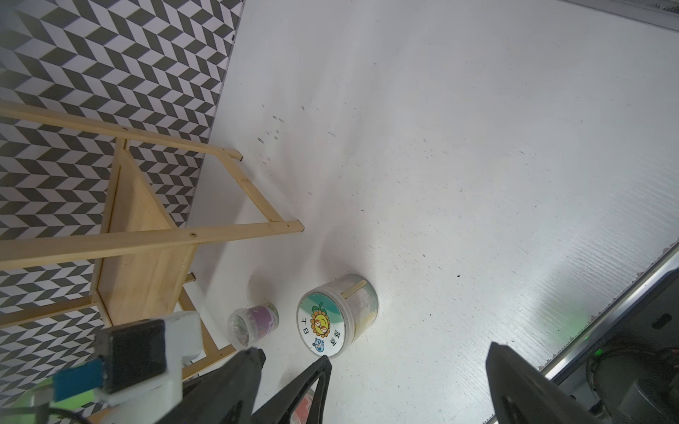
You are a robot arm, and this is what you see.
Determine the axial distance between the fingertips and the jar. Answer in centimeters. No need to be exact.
14 cm.
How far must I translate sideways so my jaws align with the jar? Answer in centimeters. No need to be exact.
3 cm to the left.
